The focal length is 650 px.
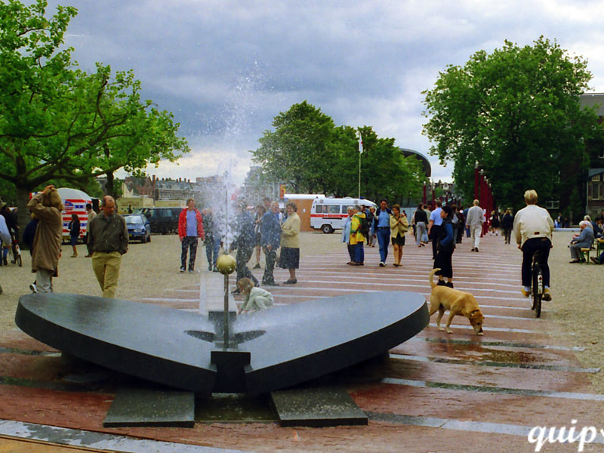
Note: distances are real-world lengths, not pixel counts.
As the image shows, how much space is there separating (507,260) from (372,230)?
9.34 metres

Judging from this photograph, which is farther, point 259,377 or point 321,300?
point 321,300

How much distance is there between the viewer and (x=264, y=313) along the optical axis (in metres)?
8.65

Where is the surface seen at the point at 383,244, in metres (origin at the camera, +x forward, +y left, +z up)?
(19.56, -2.47, -0.53)

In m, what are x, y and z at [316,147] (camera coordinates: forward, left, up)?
(72.32, -1.64, 8.79)

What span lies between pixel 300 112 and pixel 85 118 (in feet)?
132

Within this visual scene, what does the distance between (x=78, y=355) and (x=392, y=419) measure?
9.31ft

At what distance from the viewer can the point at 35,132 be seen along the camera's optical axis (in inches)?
1020

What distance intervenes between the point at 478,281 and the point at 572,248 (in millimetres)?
8972

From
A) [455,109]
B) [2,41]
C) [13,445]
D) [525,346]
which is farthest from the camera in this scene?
[455,109]

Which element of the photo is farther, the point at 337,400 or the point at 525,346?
the point at 525,346

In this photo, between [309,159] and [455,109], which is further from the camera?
[309,159]

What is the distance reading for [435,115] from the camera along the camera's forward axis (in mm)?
60480

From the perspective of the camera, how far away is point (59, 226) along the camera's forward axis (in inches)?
436

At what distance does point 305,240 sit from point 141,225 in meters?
9.57

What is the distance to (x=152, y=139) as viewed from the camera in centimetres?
3636

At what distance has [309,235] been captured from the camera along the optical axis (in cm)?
4785

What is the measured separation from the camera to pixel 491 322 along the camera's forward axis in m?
9.81

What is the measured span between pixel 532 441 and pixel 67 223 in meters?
31.4

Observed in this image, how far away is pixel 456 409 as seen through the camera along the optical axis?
5.53 m

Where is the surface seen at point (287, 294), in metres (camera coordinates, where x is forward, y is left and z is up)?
(12.89, 0.29, -1.36)

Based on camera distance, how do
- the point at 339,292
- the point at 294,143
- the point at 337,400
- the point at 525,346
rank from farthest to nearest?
the point at 294,143, the point at 339,292, the point at 525,346, the point at 337,400

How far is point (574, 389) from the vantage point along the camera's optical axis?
239 inches
